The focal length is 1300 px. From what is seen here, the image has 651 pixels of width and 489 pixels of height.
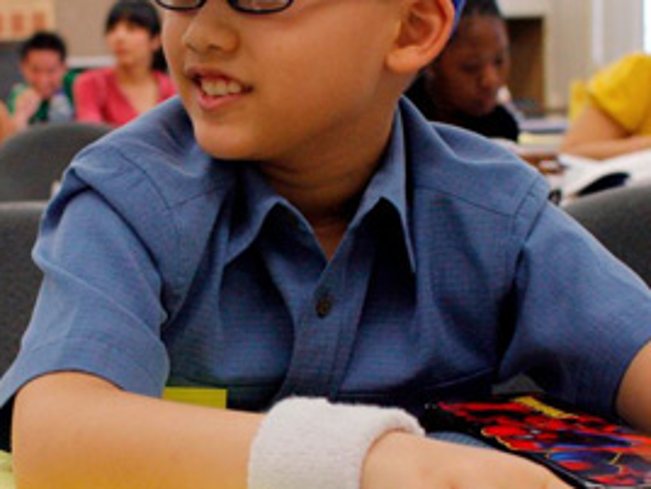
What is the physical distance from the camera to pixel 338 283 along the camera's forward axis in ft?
3.22

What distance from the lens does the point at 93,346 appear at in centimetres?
83

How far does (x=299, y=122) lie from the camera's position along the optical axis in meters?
0.93

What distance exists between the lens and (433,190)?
1.03 m

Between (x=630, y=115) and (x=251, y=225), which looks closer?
(x=251, y=225)

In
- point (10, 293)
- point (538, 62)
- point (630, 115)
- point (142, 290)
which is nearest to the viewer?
point (142, 290)

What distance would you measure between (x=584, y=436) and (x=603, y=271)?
20 centimetres

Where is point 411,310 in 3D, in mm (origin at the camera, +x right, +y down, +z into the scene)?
(67, 51, 1011)

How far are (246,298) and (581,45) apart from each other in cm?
829

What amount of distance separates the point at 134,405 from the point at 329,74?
0.28 meters

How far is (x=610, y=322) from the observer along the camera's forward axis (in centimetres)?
96

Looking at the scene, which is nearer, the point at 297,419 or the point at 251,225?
the point at 297,419

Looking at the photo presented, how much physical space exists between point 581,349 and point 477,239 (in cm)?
12

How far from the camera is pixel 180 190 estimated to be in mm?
950

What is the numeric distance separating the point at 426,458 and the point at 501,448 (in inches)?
6.4

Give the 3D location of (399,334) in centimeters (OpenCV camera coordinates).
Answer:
(6, 7, 101)

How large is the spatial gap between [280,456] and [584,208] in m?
0.81

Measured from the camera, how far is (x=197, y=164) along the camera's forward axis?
0.98 m

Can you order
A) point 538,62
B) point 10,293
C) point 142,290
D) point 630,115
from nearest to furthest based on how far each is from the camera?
point 142,290, point 10,293, point 630,115, point 538,62

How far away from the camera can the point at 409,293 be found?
1014mm

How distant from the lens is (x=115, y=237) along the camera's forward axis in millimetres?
914

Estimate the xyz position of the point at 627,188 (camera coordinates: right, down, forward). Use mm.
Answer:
(331, -60, 1432)

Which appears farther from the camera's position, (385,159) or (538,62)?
(538,62)
